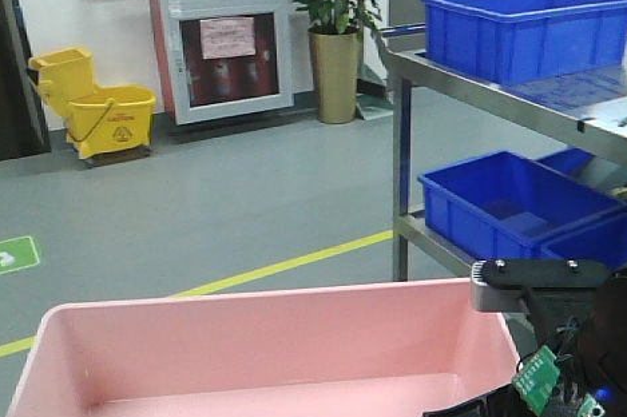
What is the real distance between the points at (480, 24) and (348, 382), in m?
1.212
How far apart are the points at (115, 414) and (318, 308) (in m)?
0.180
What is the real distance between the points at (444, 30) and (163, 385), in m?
1.373
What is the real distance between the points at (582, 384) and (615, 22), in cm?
162.9
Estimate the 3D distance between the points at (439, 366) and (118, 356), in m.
0.254
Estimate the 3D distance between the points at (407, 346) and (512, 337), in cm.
10.2
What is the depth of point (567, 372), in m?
0.301
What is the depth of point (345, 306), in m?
0.501
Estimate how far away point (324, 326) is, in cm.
50.7
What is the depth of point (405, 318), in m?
0.518
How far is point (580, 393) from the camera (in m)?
0.292
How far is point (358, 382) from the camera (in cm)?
54.4
